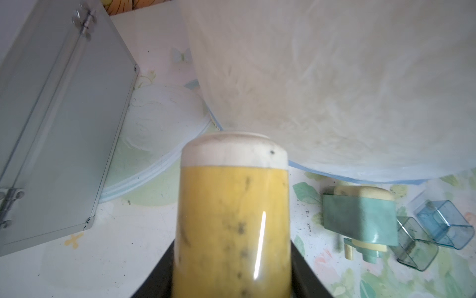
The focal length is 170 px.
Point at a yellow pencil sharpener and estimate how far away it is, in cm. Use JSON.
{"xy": [232, 219], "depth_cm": 5.9}
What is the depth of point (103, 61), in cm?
21.6
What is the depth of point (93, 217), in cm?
24.0
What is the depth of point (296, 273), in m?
0.065
